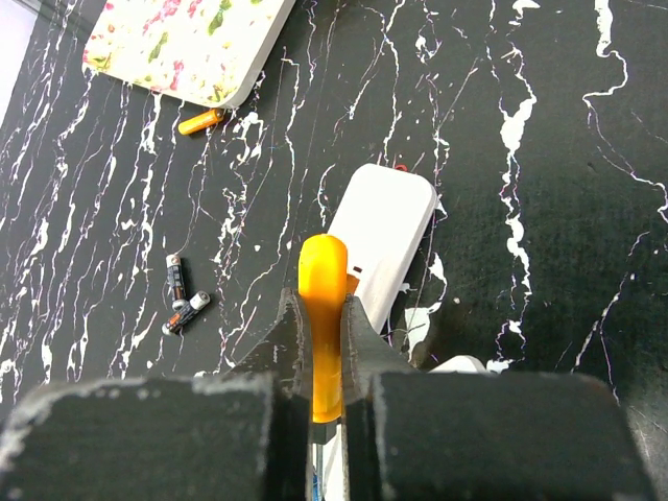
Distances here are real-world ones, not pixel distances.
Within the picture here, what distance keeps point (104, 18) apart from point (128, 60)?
0.087 meters

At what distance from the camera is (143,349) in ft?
1.016

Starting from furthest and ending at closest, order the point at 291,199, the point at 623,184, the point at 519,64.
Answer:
the point at 291,199, the point at 519,64, the point at 623,184

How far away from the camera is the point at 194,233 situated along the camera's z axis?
309 mm

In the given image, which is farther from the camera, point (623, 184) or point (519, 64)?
point (519, 64)

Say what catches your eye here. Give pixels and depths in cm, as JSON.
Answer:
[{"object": "orange battery", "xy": [200, 122], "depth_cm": 32.5}, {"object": "white slab", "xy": [382, 245], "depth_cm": 20.5}]

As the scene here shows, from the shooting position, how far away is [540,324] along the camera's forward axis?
175 millimetres

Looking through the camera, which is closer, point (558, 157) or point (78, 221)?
point (558, 157)

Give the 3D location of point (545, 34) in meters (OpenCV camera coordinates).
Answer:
(0.104, -0.111, 0.204)

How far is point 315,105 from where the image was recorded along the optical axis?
27.5cm

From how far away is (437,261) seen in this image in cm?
20.5

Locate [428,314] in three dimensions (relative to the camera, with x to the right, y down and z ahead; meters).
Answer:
(0.045, 0.029, 0.202)

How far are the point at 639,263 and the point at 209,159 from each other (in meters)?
0.284

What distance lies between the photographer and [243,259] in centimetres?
27.6

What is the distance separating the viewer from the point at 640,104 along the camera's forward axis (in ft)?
0.572

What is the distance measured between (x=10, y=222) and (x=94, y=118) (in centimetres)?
18.3

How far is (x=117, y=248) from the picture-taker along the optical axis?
0.361 m

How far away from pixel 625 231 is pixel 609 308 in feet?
0.108
